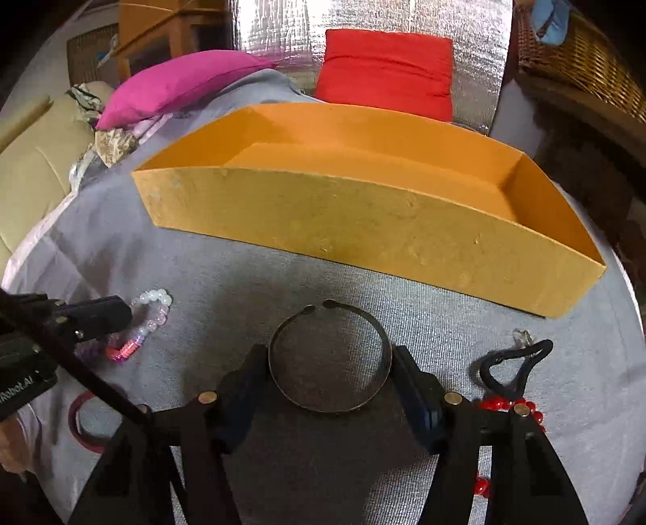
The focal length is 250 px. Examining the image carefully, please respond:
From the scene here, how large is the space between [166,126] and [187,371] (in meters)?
0.573

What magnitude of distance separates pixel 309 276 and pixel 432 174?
19.9cm

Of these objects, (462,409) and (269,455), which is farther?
(269,455)

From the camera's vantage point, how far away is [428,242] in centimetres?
12.2

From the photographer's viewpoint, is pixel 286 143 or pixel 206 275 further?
pixel 286 143

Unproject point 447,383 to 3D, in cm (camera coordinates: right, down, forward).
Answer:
(6.3, 5.1, 11.1)

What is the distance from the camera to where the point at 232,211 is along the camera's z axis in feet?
0.490

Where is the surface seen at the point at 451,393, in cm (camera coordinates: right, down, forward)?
(4.5, 4.0, 7.5)

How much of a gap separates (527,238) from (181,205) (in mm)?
224

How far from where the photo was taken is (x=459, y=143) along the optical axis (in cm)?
22.4

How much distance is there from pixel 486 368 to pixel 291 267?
0.132 meters

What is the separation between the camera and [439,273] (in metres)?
0.136

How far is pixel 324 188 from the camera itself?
117 mm

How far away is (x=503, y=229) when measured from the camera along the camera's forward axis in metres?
0.098

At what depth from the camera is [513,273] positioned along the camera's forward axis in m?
0.114

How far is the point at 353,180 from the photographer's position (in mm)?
109

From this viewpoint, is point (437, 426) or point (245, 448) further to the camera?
point (245, 448)
